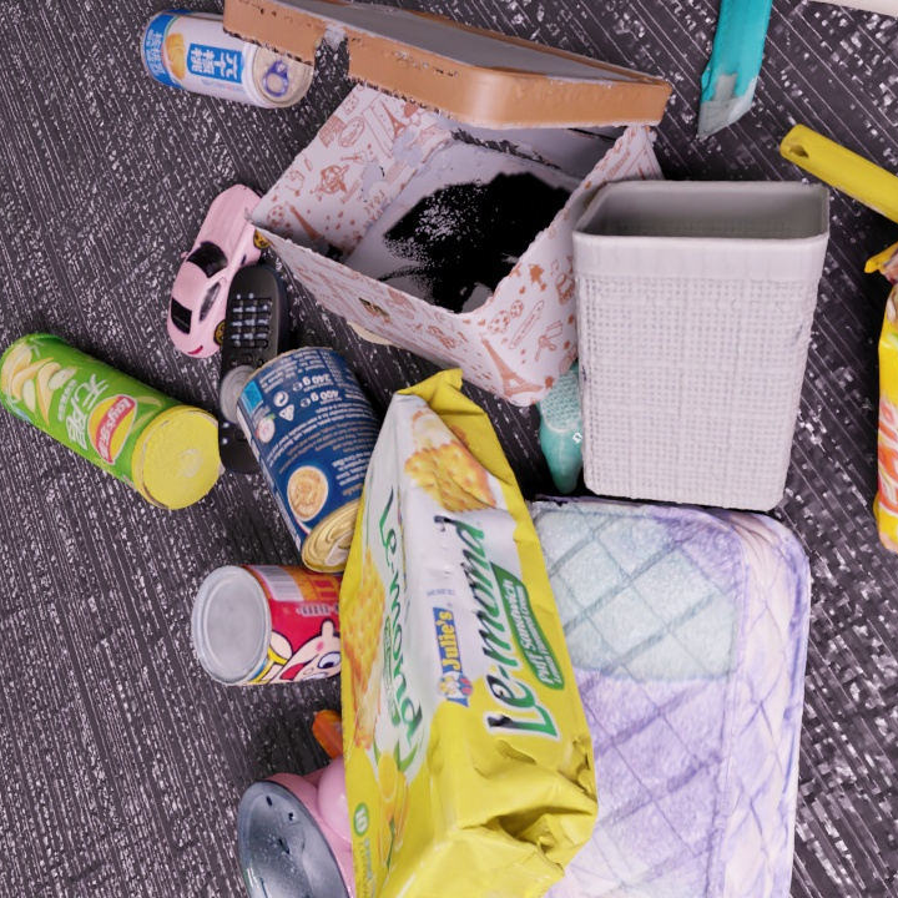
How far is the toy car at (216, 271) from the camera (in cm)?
77.8
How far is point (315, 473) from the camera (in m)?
0.62
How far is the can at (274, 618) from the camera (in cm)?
65.4
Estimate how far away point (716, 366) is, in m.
0.42
